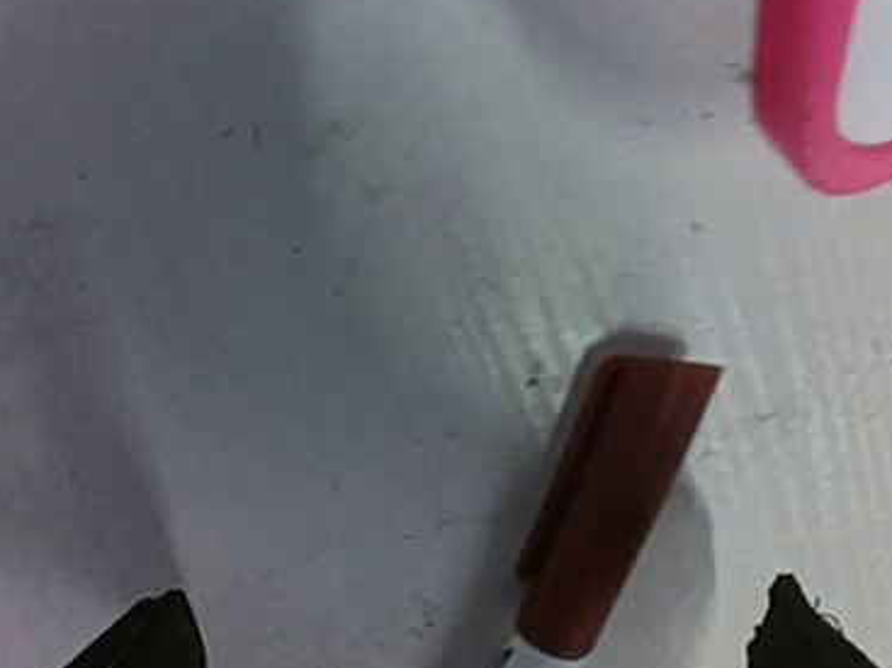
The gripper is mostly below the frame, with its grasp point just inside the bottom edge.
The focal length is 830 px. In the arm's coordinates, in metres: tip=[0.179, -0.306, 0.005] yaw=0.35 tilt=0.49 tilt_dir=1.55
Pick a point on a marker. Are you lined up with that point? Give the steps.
Marker: at (642, 406)
Where the gripper would land: (467, 605)
Offset right in the picture: about 0.020 m
Offset up in the picture: about 0.030 m
Picture right, in the arm's axes = (cos(yaw), sin(yaw)) = (cos(0.35), sin(0.35)) = (0.939, 0.343)
Picture up, in the arm's axes = (-sin(yaw), cos(yaw)) = (-0.343, 0.939)
Move = offset right * picture right + offset up * picture up = 0.020 * (0.939, 0.343) + 0.030 * (-0.343, 0.939) = (0.008, 0.035) m
Goal = tip + move = (0.179, -0.306) + (0.008, 0.035) = (0.187, -0.271) m
Length of the move = sqrt(0.008^2 + 0.035^2) = 0.036 m
Lined up (within 0.02 m)? 0.036 >= 0.02, so no
